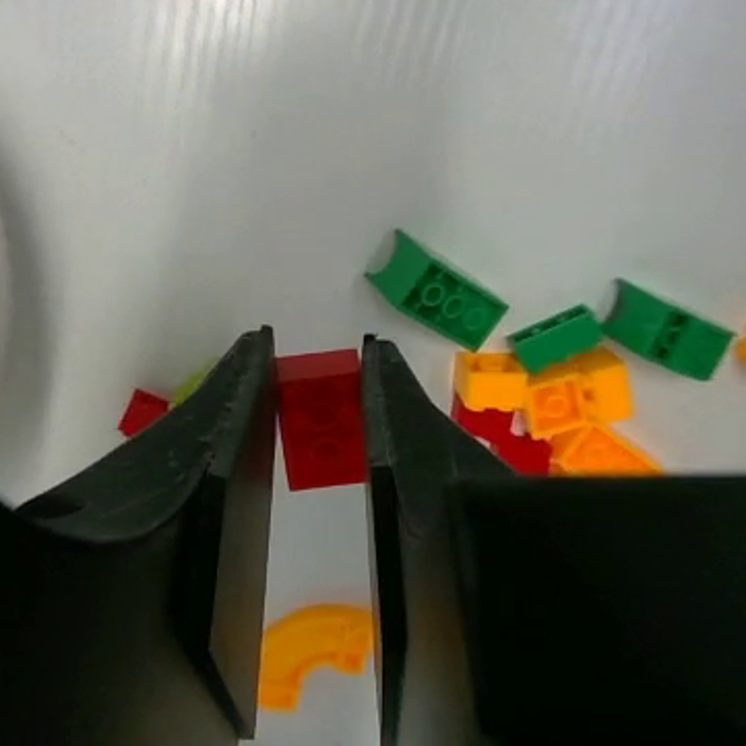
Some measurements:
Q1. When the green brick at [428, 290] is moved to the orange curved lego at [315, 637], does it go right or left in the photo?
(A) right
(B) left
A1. (B)

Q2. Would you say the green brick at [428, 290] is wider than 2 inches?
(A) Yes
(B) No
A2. (B)

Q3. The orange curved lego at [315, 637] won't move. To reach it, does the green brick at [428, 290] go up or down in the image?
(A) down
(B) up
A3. (A)

